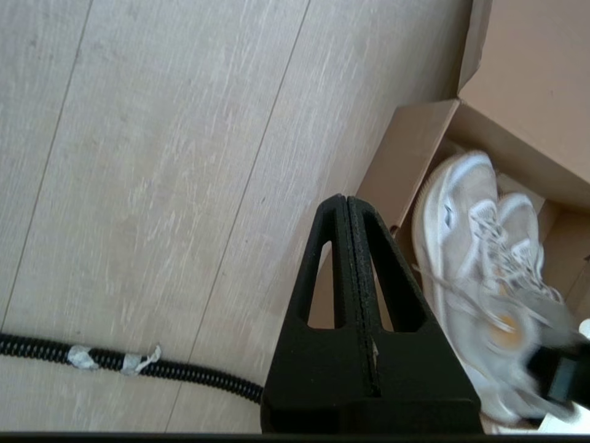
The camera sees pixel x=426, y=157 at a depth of 40.0 cm.
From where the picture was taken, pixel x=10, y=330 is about 46.4 cm away.
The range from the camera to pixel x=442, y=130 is 39.6 cm.
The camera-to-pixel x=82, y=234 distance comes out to 46.2 cm.
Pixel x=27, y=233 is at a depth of 44.9 cm.
